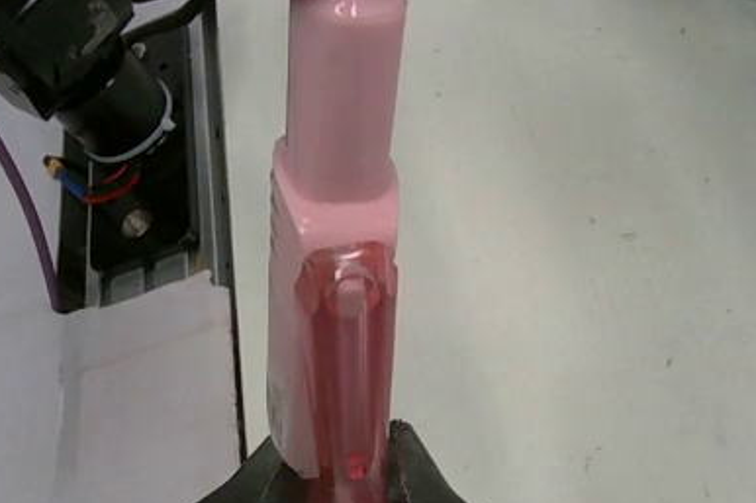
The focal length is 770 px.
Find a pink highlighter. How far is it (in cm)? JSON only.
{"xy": [335, 184], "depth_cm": 8.3}
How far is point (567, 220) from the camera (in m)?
0.375
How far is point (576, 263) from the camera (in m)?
0.364
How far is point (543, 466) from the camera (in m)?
0.329
